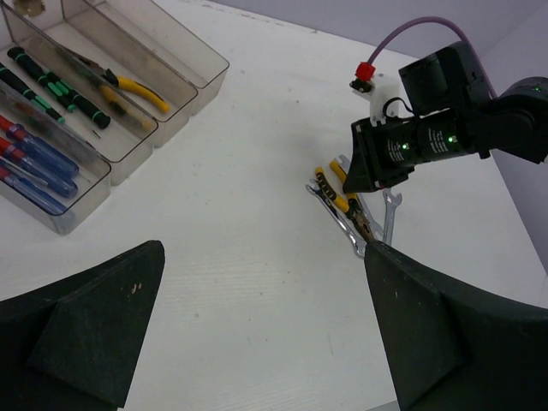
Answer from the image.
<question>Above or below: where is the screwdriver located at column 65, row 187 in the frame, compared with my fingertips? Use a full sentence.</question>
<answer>In the frame, the screwdriver located at column 65, row 187 is above the fingertips.</answer>
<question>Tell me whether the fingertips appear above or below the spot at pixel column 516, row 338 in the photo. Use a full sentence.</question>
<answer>The fingertips appear above the spot at pixel column 516, row 338 in the photo.</answer>
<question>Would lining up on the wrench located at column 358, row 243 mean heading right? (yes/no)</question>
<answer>Yes</answer>
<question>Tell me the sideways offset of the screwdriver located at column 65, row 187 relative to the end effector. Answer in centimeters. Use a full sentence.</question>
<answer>Centering the tool tip on the screwdriver located at column 65, row 187 calls for a sideways translation of 22.6 centimeters left.</answer>
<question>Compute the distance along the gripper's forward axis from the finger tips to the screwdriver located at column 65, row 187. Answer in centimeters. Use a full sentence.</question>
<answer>The screwdriver located at column 65, row 187 lies ahead of the gripper tips, along the gripper axis, by 16.8 centimeters.</answer>
